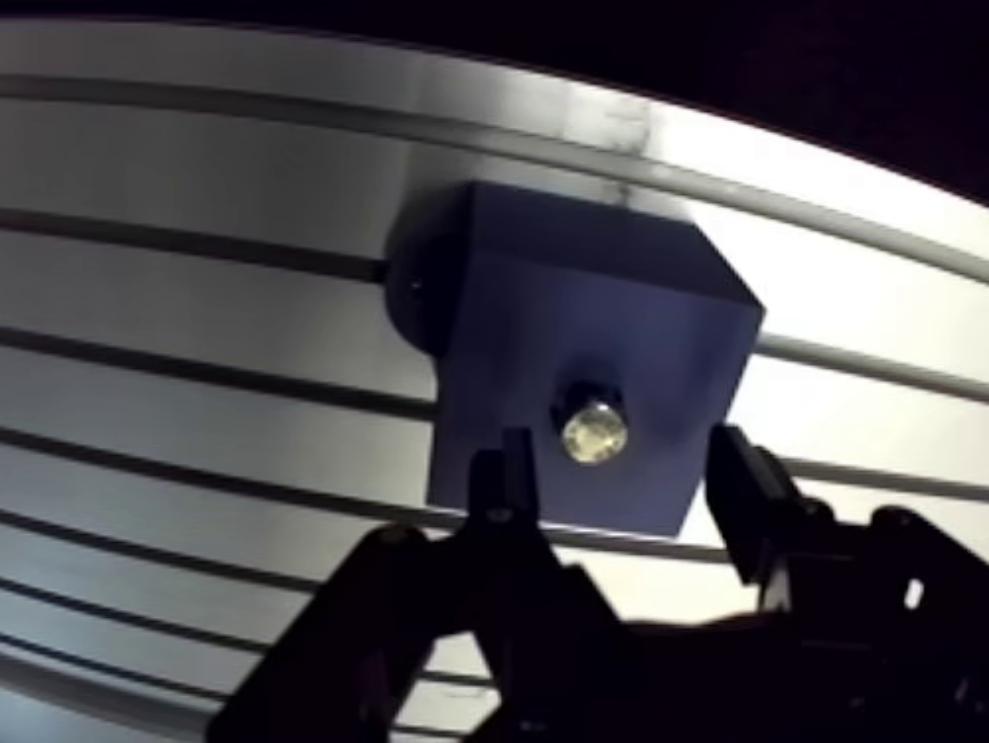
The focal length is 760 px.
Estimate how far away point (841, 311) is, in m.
0.25
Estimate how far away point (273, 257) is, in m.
0.25
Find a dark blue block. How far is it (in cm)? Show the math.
Pixel: (607, 303)
Edges: (448, 342), (737, 384)
Size in pixels = √((737 − 448)² + (384 − 342)²) = 292 px
Physical size ≈ 7.4 cm
Distance = focal length × physical size / size in pixels = 760 × 7.4 / 292 = 19.3 cm
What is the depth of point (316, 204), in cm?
23.6
